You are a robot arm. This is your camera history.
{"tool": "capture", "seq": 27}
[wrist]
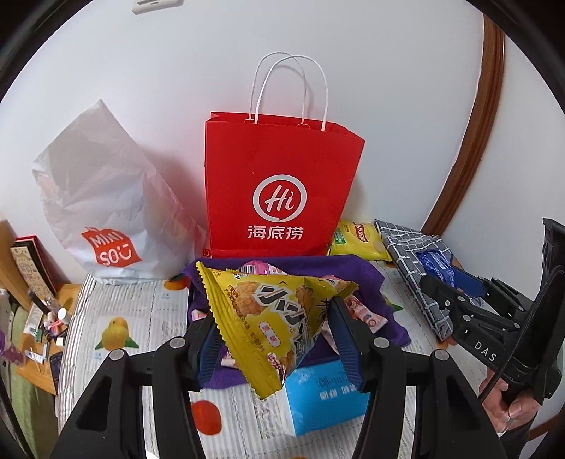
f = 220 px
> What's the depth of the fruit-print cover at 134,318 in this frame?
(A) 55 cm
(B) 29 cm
(B) 29 cm
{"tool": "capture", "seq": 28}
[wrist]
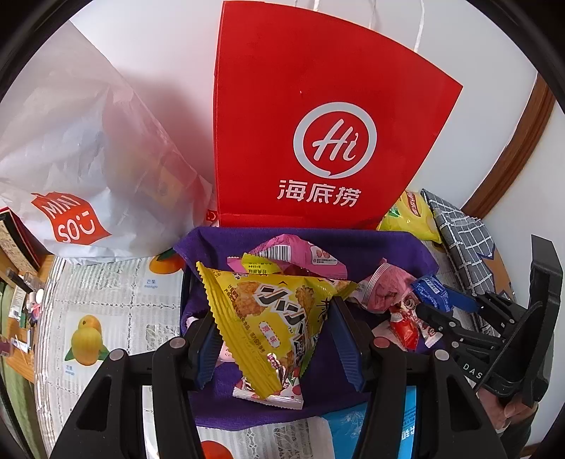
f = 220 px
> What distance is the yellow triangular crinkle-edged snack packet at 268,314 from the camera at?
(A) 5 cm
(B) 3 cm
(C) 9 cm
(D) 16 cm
(C) 9 cm
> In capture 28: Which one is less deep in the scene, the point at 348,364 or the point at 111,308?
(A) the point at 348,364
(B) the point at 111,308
(A) the point at 348,364
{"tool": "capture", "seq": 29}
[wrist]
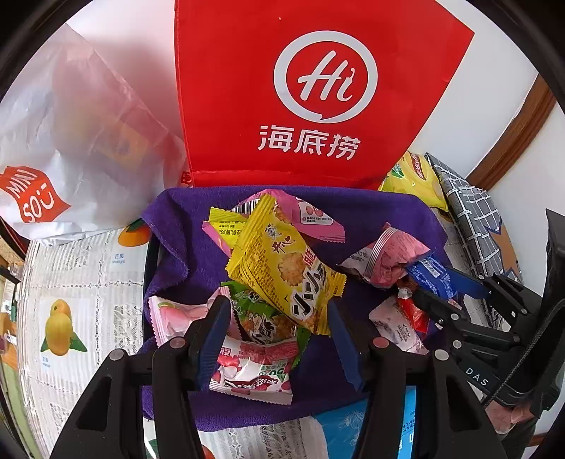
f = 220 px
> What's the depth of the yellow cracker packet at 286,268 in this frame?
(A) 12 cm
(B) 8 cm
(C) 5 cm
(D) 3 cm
(A) 12 cm
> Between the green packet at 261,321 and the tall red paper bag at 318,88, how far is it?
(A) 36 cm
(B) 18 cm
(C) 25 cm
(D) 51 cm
(B) 18 cm
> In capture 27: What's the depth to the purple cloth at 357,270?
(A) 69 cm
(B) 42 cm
(B) 42 cm
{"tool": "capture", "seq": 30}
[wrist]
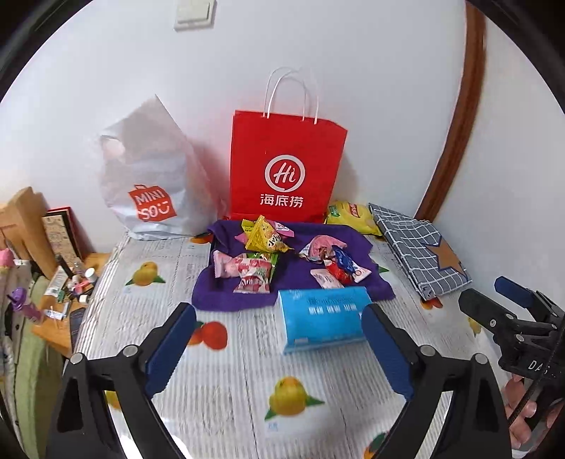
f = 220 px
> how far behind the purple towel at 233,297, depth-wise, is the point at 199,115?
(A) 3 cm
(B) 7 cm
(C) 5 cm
(B) 7 cm
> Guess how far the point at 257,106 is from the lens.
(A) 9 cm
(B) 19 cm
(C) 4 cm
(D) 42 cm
(D) 42 cm
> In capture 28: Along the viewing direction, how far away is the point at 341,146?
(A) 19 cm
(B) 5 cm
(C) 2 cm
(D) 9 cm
(A) 19 cm
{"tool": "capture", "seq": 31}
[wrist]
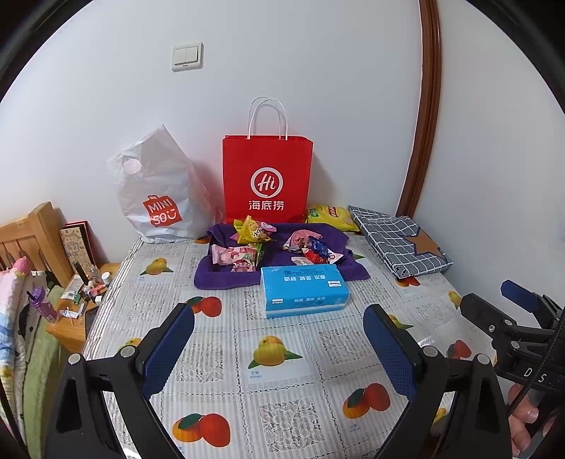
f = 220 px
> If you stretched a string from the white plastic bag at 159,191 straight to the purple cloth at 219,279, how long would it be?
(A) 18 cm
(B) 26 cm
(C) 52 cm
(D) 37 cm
(B) 26 cm
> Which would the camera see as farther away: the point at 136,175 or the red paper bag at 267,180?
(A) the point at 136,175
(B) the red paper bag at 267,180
(B) the red paper bag at 267,180
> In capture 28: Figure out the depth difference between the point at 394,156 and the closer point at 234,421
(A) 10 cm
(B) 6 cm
(B) 6 cm
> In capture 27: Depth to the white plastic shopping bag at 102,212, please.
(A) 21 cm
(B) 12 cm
(A) 21 cm
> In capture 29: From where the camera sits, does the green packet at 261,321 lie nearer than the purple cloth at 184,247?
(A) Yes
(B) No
(A) Yes
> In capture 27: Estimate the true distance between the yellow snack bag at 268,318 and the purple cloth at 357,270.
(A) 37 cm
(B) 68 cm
(A) 37 cm
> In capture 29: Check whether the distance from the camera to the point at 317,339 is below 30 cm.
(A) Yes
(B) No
(A) Yes
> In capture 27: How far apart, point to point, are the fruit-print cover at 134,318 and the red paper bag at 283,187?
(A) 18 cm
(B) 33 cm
(B) 33 cm
